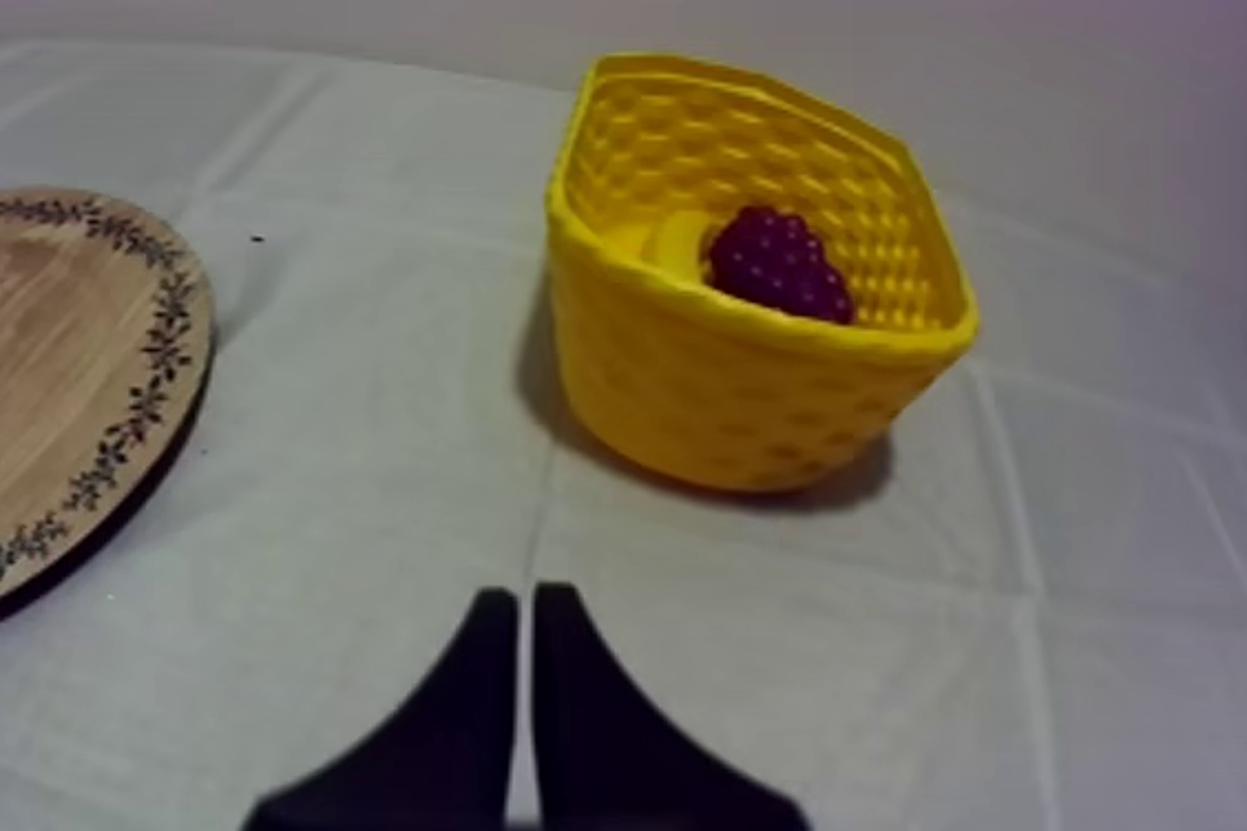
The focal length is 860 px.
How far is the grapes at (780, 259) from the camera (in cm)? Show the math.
Real size ~ 7.5 cm
Edges: (711, 236), (847, 282)
Size in the image = sqrt((847 - 711)**2 + (282 - 236)**2) = 144 px
Distance from the camera = focal length * real size / size in the image = 860 * 7.5 / 144 = 44.8 cm
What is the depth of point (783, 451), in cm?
33.4
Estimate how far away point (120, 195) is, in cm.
45.2
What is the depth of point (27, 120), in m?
0.501
